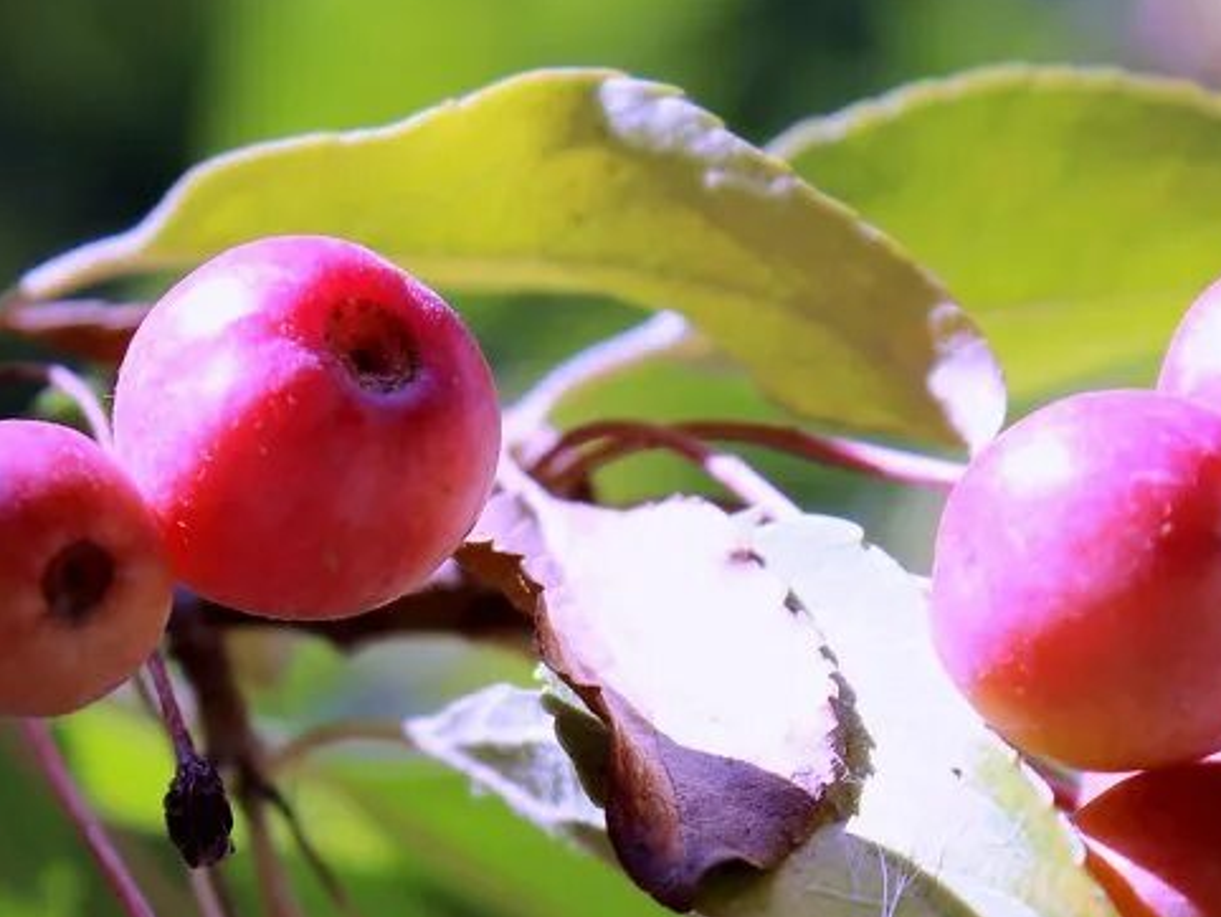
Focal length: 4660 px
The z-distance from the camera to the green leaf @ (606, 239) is 24.4 centimetres.
